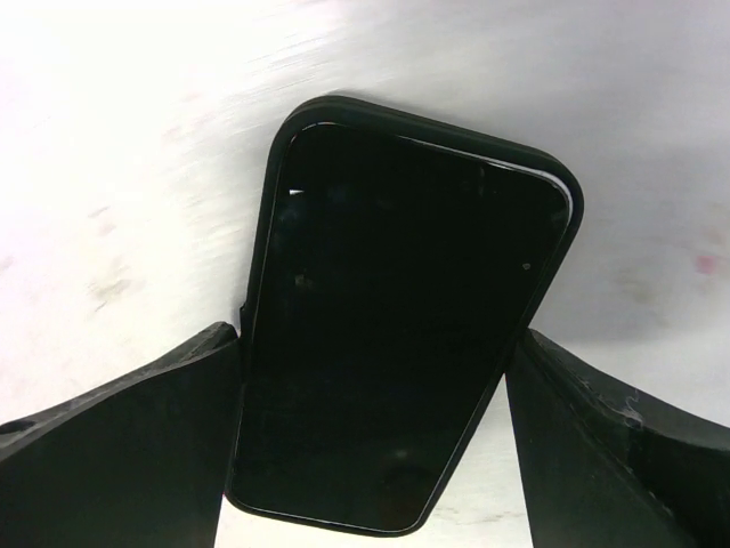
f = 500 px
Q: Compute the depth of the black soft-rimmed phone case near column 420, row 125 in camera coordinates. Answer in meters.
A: It's roughly 0.116 metres from the lens.
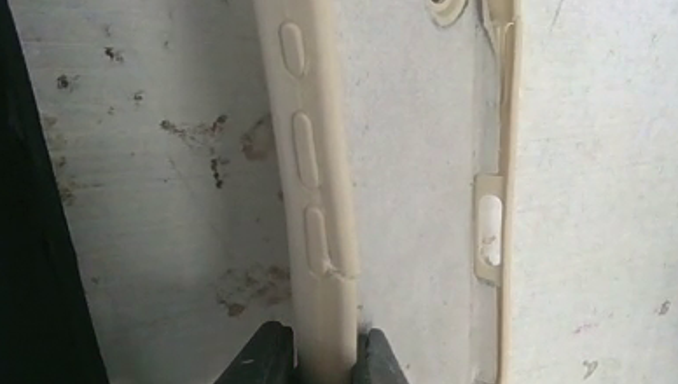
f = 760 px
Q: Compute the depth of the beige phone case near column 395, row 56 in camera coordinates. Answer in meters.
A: It's roughly 0.156 metres from the lens.
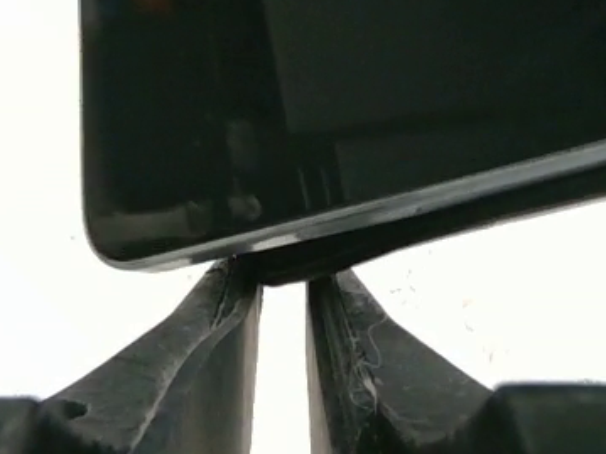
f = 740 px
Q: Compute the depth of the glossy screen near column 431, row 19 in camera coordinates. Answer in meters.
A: It's roughly 0.084 metres from the lens.
